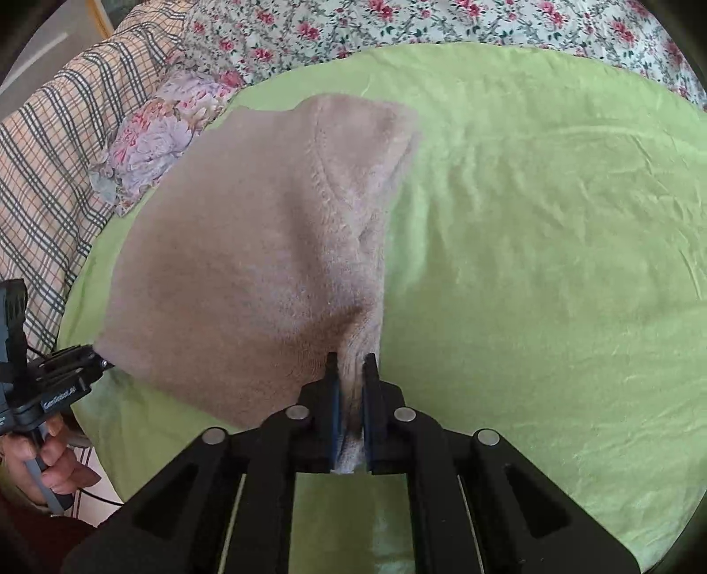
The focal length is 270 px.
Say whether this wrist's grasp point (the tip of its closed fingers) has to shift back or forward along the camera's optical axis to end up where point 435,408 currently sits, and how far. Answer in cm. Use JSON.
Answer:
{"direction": "back", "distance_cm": 2.6}

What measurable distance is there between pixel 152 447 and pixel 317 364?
14.5cm

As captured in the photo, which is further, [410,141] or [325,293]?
[410,141]

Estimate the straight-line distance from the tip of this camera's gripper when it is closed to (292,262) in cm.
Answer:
5.9

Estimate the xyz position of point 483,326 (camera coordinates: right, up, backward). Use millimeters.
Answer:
(60, -14, -115)

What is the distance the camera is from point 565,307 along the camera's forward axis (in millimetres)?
99

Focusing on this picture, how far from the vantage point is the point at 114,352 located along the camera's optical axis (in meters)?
0.140

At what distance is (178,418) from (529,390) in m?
0.196

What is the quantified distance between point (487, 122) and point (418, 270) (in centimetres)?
19.0

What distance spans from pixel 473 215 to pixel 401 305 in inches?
3.07

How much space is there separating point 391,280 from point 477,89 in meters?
0.276

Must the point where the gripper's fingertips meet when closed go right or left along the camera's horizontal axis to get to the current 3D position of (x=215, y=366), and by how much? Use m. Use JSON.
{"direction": "left", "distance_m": 0.068}

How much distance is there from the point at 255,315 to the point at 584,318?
0.156 meters

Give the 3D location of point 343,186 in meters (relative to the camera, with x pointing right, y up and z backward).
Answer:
(-0.003, 0.059, -0.140)

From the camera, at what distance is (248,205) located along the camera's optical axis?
14.4 centimetres

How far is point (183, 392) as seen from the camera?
0.417 feet

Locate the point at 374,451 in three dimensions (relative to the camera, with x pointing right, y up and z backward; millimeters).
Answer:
(7, -43, -68)

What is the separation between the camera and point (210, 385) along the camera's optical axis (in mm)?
122

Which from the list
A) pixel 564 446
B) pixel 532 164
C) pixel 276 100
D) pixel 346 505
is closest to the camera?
pixel 564 446

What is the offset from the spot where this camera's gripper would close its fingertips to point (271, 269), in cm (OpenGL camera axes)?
(-4.0, 5.0, -0.2)

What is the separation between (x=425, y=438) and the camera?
66mm

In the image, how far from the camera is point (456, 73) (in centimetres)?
25.3

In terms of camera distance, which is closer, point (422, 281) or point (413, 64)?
point (422, 281)

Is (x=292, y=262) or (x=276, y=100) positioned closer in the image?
(x=292, y=262)

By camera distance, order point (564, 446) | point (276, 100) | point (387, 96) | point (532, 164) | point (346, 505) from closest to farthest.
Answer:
point (564, 446) → point (346, 505) → point (532, 164) → point (387, 96) → point (276, 100)

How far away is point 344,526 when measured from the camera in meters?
0.089

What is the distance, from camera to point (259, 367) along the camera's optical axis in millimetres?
119
